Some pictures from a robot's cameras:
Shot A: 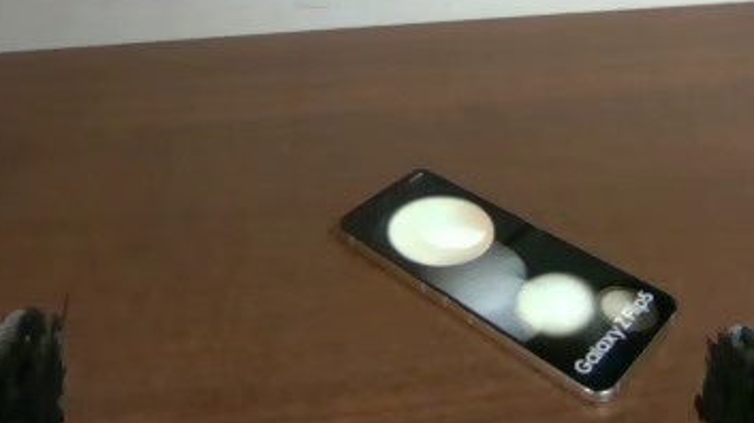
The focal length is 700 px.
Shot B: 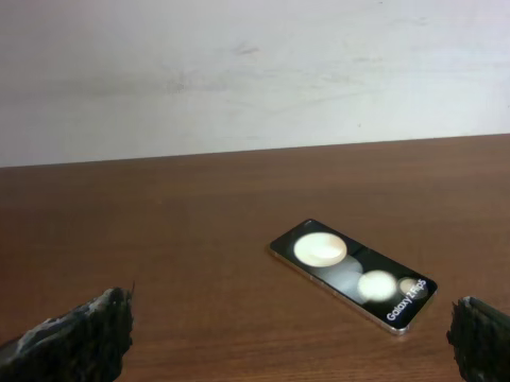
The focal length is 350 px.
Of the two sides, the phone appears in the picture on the right.
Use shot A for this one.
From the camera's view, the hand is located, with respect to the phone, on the left.
